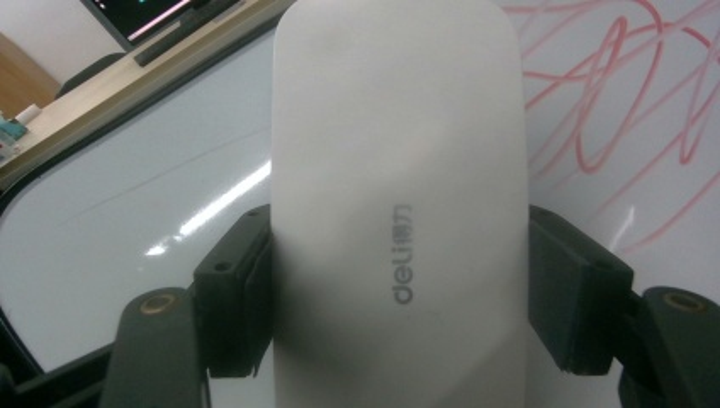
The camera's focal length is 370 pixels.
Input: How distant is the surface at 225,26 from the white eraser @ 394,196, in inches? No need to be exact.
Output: 51
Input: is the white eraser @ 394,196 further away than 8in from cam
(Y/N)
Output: N.
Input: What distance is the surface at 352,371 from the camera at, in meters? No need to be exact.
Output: 0.09
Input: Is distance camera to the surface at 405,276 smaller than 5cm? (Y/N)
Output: N.
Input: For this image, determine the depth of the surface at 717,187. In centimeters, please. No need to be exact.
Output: 12
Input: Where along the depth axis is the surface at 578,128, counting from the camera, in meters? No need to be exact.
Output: 0.12
